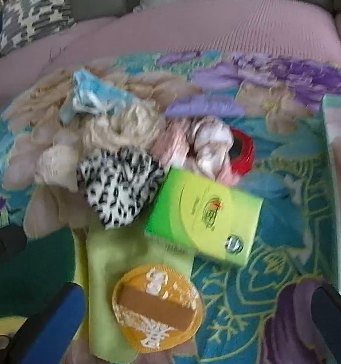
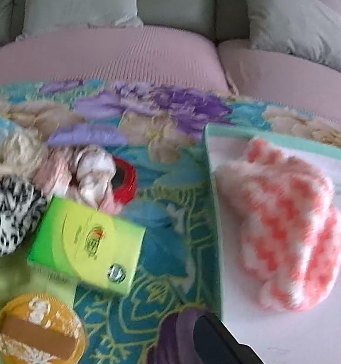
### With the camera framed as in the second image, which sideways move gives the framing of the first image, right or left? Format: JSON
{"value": "left"}

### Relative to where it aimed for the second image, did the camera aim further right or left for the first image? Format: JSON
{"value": "left"}

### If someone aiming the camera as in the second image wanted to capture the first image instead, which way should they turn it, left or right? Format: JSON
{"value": "left"}

